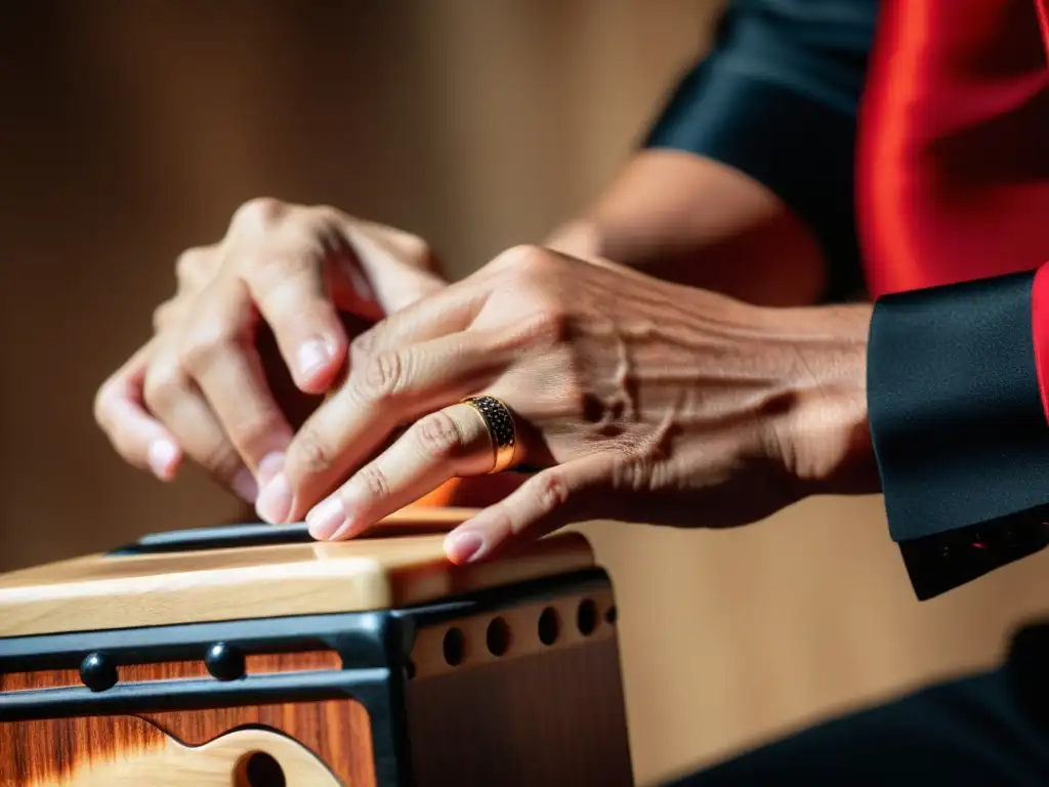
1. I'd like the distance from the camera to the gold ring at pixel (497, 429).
~46.7 cm
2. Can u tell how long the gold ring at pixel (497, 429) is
~2.0 cm
